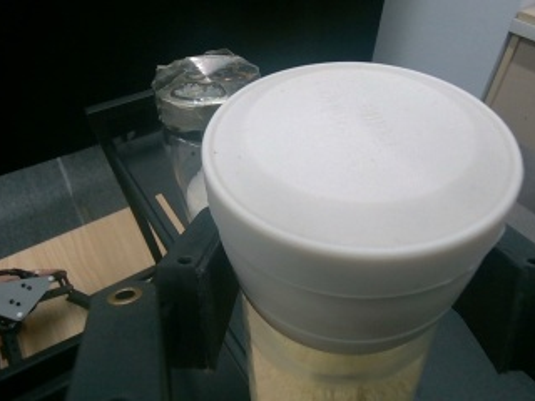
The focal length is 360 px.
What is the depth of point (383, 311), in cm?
6.2
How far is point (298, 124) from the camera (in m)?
0.071
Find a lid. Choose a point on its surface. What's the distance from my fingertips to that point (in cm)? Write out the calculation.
Where the fingertips would meet: pixel (337, 228), depth ≈ 11.2 cm
Lid: pixel (361, 159), depth ≈ 6.5 cm
Ahead = object depth - fingertip depth = 6.5 - 11.2 = -4.7 cm
Right of the fingertips ≈ 0.1 cm
Down from the fingertips ≈ -1.6 cm
Straight-line distance = √(ahead² + right² + down²) = √((-4.7)² + 0.1² + (-1.6)²) = 5.0 cm
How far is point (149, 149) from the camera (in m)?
0.311
